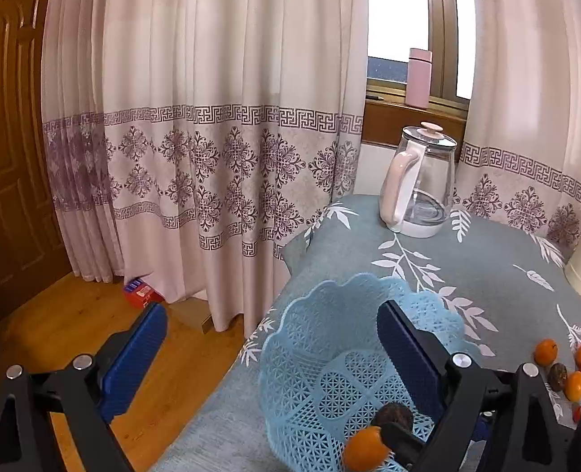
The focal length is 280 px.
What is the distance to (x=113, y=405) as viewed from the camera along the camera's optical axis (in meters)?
0.06

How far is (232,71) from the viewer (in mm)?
647

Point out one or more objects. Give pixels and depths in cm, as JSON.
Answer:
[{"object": "table", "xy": [497, 258], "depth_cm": 43.5}]

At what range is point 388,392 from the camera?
0.764 feet

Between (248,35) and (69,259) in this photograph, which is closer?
(248,35)

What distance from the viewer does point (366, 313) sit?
0.29 meters

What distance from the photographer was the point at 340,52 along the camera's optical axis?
1.795 ft

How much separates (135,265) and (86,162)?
54.5cm

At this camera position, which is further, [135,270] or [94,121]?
[135,270]

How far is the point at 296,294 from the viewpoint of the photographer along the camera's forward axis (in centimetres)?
34.4

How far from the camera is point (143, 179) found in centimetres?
98.2

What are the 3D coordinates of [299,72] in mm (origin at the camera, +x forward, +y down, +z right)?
(583, -394, 27)

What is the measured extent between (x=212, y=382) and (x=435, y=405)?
103.4 cm

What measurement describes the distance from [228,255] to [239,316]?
40.8 cm

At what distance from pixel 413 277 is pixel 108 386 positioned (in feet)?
1.34

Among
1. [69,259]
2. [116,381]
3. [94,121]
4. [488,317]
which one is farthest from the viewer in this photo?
[69,259]

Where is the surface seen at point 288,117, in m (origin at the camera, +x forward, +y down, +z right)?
(0.652, -0.297, -0.001)

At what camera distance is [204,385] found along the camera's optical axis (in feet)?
2.93
